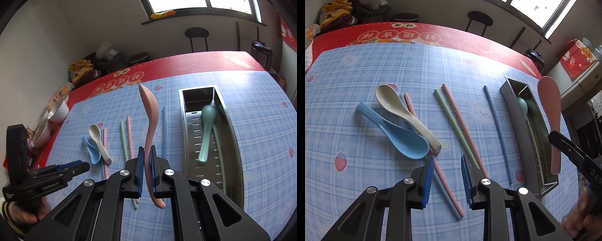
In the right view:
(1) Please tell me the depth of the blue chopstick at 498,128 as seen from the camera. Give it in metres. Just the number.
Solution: 0.243
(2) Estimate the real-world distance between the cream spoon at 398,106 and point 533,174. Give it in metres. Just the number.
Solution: 0.273
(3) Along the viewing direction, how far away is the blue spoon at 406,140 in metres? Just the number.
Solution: 0.168
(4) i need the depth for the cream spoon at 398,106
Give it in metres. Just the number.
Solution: 0.188
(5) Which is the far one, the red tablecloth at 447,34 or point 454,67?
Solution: red tablecloth at 447,34
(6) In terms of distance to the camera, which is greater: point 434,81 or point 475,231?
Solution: point 434,81
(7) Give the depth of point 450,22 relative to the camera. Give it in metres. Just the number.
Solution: 0.926
